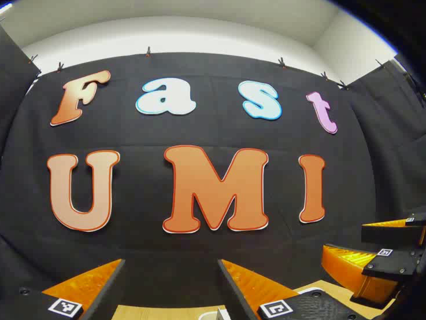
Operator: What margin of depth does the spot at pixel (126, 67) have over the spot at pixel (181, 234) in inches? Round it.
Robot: 4 inches
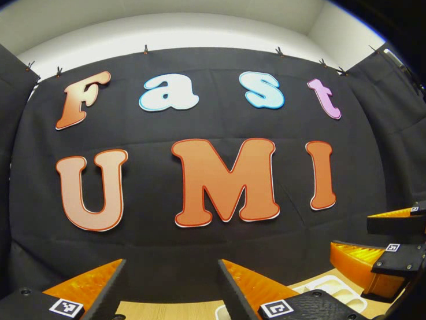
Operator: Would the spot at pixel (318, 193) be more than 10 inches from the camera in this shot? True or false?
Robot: true
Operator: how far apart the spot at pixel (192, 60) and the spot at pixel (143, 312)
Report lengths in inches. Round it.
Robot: 37 inches
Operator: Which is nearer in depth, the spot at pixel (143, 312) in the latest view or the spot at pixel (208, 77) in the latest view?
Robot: the spot at pixel (143, 312) in the latest view
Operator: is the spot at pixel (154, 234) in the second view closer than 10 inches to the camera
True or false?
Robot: false
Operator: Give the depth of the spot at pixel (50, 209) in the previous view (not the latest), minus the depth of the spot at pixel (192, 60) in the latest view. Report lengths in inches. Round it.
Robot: -9 inches
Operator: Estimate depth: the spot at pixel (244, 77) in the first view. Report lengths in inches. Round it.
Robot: 25 inches
